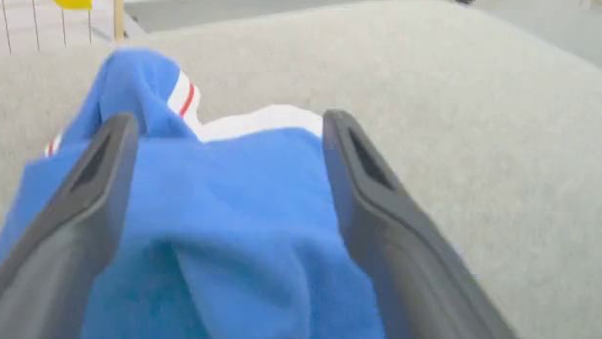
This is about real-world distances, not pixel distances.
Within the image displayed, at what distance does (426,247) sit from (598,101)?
420 millimetres

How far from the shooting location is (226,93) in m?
0.32

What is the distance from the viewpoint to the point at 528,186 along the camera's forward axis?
32.4 cm

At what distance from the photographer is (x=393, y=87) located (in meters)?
0.38

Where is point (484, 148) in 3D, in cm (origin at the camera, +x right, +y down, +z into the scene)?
(12.0, -1.6, 34.5)

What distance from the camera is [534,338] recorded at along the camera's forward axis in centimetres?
23.7

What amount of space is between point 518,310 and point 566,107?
23.1 cm

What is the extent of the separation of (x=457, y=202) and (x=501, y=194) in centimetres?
3.4

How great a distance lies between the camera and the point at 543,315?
0.814 feet

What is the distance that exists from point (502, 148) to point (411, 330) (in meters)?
0.30

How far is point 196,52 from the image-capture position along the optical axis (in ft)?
1.14

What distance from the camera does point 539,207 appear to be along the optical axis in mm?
309

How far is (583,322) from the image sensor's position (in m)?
0.25

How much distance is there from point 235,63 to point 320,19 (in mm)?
139

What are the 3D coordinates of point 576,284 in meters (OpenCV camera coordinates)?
(0.132, 0.054, 0.267)

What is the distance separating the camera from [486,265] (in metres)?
0.26

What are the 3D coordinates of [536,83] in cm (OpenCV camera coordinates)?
(19.8, -7.6, 43.9)

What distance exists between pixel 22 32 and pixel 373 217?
2.483ft
